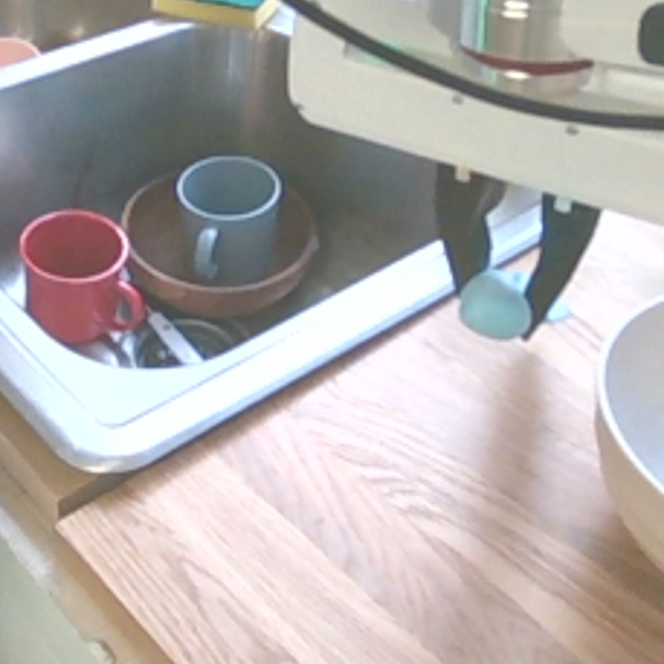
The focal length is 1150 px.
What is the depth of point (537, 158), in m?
0.433
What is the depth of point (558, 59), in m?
0.391
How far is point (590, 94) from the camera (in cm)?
40.5
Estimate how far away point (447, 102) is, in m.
0.442
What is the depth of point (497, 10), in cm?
37.1
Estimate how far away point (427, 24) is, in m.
0.424
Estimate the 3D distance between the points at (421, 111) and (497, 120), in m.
0.031
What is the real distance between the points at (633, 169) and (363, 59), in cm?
10.9
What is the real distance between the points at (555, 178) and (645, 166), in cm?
3.6
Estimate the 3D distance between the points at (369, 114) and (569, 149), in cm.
8.3
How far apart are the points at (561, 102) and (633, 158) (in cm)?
3.2
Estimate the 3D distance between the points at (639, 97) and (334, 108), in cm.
12.6
